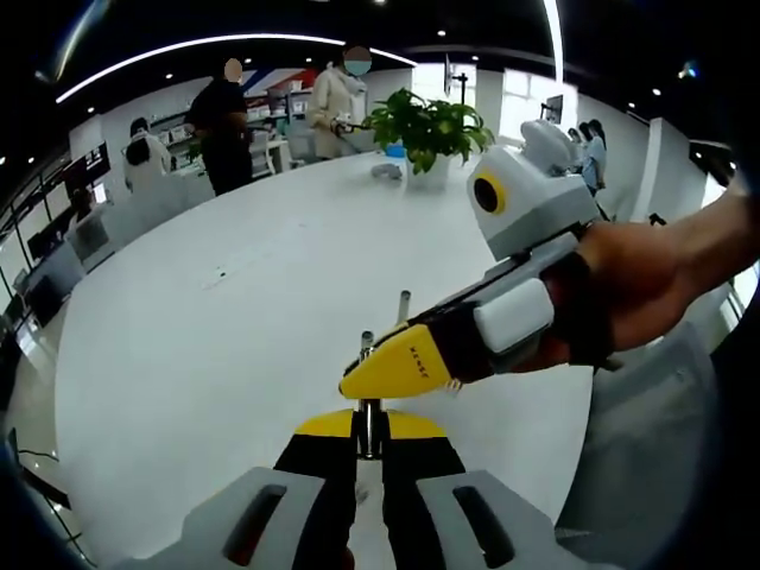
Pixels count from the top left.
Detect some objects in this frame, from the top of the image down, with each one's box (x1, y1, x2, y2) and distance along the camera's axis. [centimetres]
1. green potted plant: [365, 89, 494, 186], 58.5 cm
2. gray chair: [285, 121, 318, 167], 184.5 cm
3. gray chair: [341, 129, 379, 157], 130.2 cm
4. gray chair: [249, 131, 276, 179], 241.2 cm
5. green potted plant: [186, 140, 202, 163], 219.2 cm

